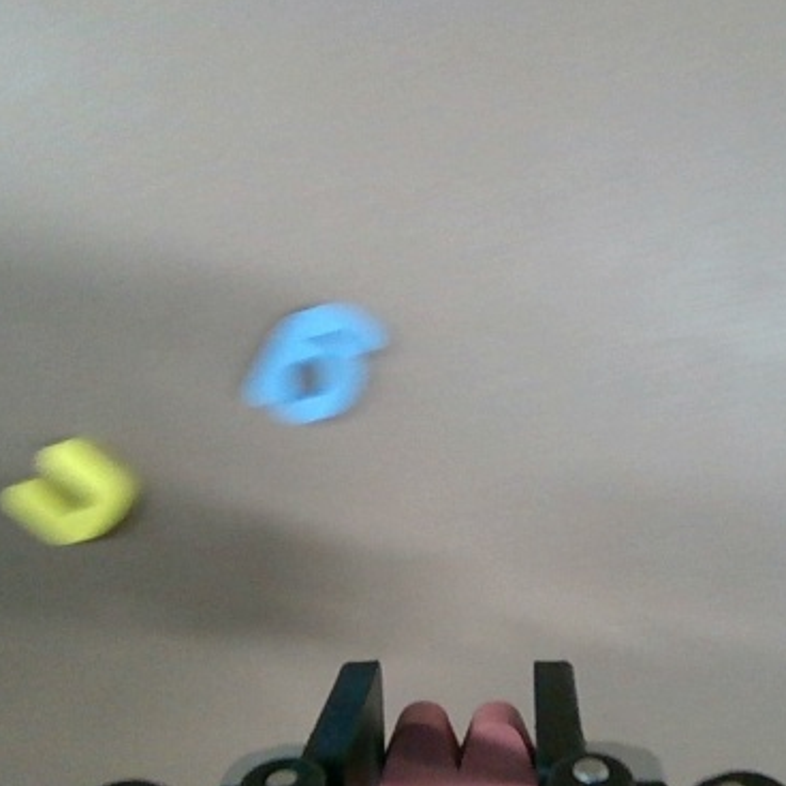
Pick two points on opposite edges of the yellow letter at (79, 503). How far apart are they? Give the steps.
Actual span ≈ 3.0 cm
Endpoints: (34, 460), (110, 532)
Apparent span = √((110 - 34)² + (532 - 460)²) = 105 px
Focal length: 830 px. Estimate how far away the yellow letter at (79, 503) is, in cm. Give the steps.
Distance from the camera = focal length · actual span / apparent span = 830 · 3.0 / 105 = 23.7 cm
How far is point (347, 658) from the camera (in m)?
0.244
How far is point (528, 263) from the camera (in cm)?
23.7
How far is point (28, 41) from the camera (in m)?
0.212
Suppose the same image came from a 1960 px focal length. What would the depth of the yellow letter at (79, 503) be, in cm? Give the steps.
Distance from the camera = focal length · actual span / apparent span = 1960 · 3.0 / 105 = 56.0 cm
